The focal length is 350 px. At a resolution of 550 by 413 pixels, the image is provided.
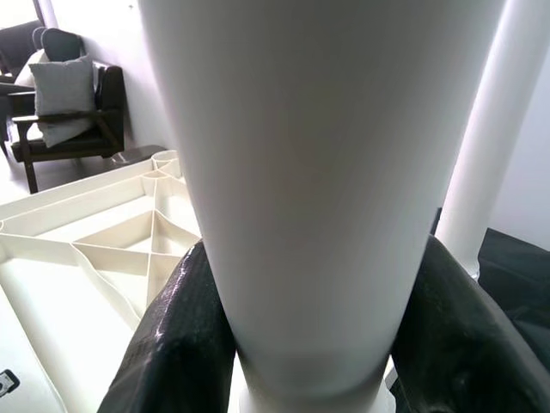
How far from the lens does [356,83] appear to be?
0.142 ft

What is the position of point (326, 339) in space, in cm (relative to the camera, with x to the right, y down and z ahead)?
(0.8, 2.2, 5.6)

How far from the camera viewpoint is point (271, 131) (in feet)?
0.155

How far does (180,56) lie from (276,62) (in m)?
0.014

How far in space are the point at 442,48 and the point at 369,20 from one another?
1.1 cm

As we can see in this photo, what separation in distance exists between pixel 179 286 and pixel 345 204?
0.112ft

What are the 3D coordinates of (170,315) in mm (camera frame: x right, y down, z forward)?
(-18, 19, 58)

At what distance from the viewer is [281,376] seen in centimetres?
6.3

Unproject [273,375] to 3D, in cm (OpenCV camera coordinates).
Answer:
(0.0, 3.2, 6.4)

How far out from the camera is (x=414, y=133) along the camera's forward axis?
0.160ft

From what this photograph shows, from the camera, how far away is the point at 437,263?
6.5 cm

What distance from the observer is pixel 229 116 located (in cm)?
4.8

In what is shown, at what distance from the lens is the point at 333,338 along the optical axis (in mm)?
56

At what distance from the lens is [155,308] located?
62mm

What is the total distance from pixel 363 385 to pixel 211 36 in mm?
65

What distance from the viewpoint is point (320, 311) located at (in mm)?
54
